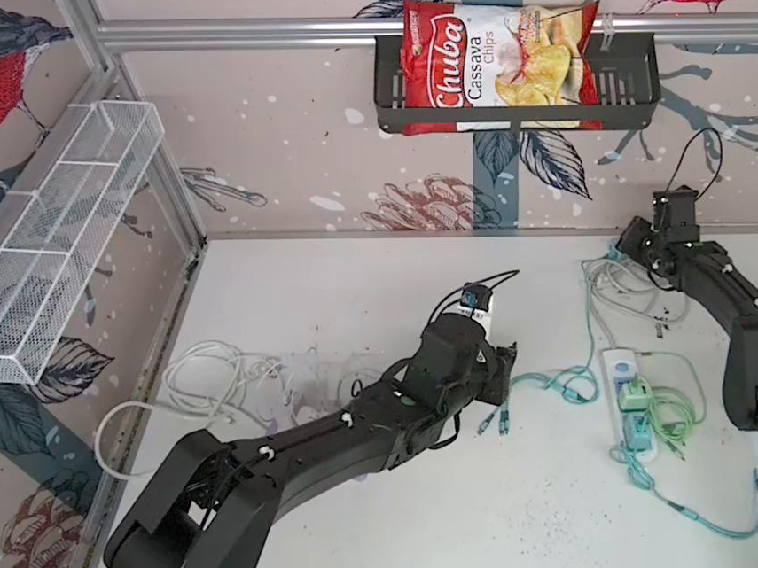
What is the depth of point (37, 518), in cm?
83.4
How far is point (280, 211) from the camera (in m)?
1.260
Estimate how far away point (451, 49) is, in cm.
90.0
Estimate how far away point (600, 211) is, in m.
1.271
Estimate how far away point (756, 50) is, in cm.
102.9
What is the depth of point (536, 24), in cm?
88.1
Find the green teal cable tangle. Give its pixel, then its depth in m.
(581, 376), 1.036 m
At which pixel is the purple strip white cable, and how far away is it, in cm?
(237, 387), 101.8 cm
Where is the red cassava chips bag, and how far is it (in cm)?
(454, 54), 90.5 cm
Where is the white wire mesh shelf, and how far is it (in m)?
(52, 235), 0.814 m
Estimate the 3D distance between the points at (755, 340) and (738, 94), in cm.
54.4
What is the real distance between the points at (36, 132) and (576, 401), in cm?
85.4
